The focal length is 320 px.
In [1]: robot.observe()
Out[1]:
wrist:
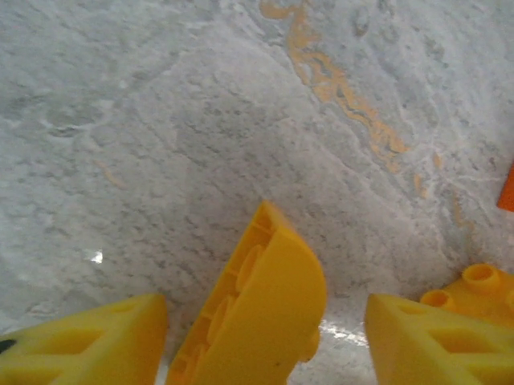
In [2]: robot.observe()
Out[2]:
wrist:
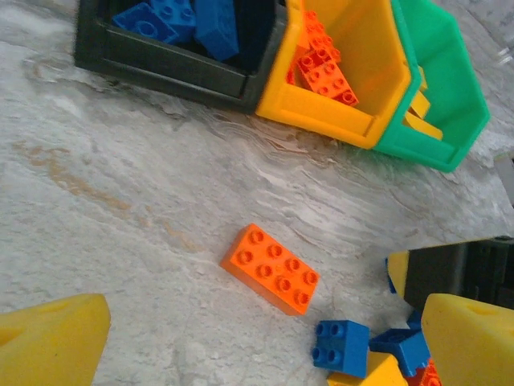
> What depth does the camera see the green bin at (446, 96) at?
It's 35.1 cm away.
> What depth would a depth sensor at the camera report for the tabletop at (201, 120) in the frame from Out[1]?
Roughly 8.9 cm.
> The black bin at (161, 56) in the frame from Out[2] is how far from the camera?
Somewhere near 19.8 cm.
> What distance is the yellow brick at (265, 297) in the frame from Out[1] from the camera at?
It's about 7.0 cm away.
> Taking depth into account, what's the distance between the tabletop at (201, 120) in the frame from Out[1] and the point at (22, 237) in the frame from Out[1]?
Around 6.1 cm, point to point.
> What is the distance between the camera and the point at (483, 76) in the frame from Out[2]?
56.2 cm from the camera.
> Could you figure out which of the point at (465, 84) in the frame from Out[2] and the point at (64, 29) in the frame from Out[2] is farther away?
The farther one is the point at (465, 84) in the frame from Out[2].
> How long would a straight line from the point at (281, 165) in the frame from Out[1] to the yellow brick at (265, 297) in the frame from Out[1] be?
My estimate is 3.9 cm.
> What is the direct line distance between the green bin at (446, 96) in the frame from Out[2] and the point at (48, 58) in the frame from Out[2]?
They're about 37.7 cm apart.
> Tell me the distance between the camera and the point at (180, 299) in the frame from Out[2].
Roughly 19.3 cm from the viewpoint.
